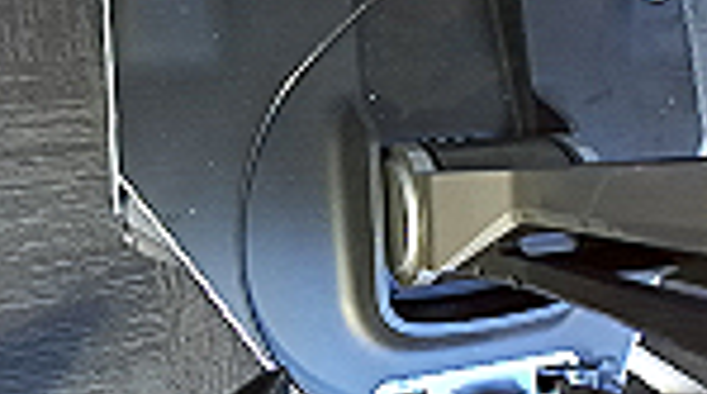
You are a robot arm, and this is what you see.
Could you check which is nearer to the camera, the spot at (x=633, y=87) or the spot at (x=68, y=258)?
spot at (x=633, y=87)

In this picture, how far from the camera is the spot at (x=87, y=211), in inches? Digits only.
25.0

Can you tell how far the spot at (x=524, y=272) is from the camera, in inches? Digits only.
10.1

